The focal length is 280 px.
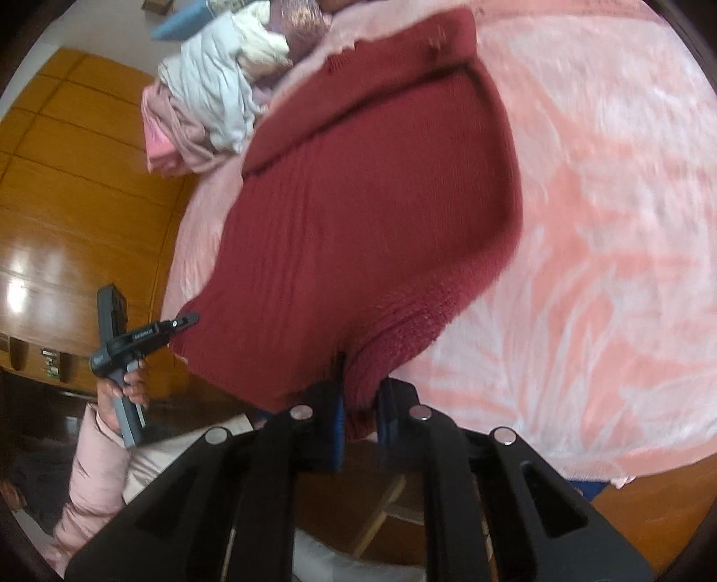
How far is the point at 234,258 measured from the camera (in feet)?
1.362

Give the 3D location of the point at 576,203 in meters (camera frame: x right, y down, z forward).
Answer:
(0.156, -0.065, 0.145)

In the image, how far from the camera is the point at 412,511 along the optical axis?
509 millimetres

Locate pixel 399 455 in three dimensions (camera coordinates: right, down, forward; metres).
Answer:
(0.012, 0.048, 0.071)

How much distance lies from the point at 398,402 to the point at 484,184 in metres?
0.177

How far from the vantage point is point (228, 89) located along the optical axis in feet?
1.557

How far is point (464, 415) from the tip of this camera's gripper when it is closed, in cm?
9.7

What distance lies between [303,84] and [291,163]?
25.0 cm

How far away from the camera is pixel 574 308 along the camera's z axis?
0.449ft

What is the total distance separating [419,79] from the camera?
249 mm

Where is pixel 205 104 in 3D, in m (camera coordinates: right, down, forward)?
(-0.423, -0.516, 0.528)

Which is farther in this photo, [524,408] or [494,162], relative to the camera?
[494,162]

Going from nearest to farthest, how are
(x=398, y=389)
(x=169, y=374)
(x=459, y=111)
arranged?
(x=398, y=389) → (x=459, y=111) → (x=169, y=374)

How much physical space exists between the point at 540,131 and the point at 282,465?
270mm

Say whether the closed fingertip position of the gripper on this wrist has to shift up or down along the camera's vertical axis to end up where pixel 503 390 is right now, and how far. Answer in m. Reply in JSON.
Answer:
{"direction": "down", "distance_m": 0.028}

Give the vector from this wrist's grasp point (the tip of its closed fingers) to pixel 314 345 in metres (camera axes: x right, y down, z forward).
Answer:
(-0.046, 0.015, 0.136)

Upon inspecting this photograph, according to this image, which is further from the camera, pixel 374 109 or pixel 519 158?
pixel 374 109

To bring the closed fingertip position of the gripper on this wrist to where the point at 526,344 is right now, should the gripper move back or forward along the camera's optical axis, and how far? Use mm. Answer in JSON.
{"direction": "forward", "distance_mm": 25}

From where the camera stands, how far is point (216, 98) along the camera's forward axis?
495mm

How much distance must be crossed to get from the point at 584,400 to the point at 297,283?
29.0 centimetres

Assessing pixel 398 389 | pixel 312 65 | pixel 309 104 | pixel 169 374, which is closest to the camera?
pixel 398 389

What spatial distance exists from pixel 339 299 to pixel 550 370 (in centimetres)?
19.1

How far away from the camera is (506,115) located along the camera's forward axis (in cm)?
17.5

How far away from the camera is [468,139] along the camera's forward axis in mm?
202

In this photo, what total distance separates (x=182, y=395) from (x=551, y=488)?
2417 mm

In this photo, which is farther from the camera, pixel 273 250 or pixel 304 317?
pixel 273 250

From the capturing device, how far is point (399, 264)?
0.227 m
